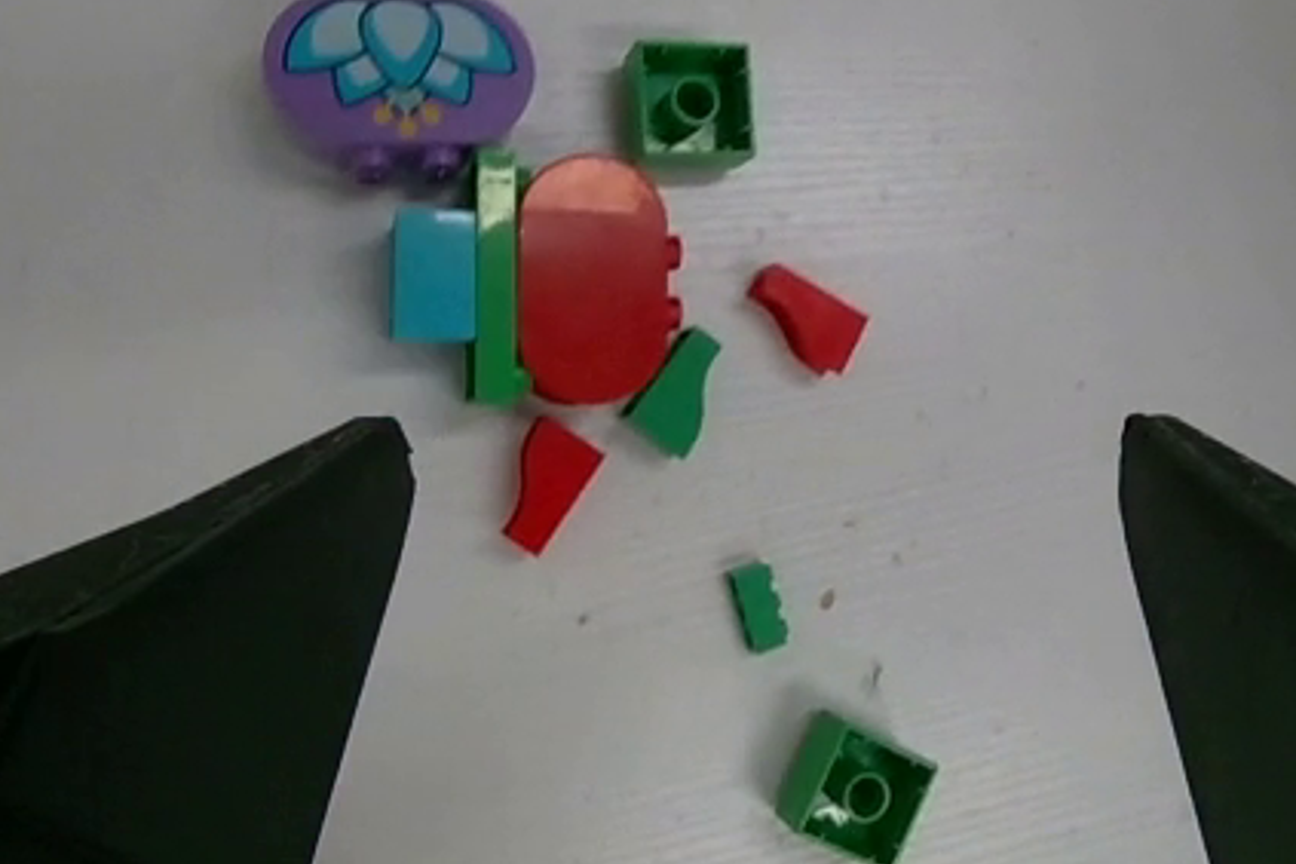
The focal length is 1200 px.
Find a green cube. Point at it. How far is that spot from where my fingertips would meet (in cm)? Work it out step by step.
Where the fingertips would meet: at (755, 442), depth: about 14.9 cm
Green cube: at (859, 785), depth: about 33.1 cm
Forward = object depth - fingertip depth = 33.1 - 14.9 = 18.2 cm
Right of the fingertips: about 2.2 cm
Down from the fingertips: about 11.5 cm
Total distance = sqrt(forward^2 + right^2 + down^2) = sqrt(18.2^2 + 2.2^2 + 11.5^2) = 21.6 cm
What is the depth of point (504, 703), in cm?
31.5
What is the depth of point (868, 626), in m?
0.35
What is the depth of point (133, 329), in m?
0.29
